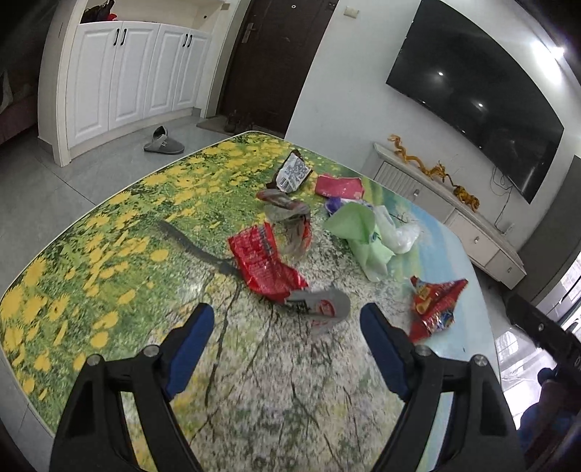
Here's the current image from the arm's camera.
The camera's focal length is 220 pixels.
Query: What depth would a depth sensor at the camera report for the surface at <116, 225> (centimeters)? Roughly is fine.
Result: 17
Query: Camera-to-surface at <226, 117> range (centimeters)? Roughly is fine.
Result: 207
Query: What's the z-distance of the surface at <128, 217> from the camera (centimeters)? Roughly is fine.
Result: 19
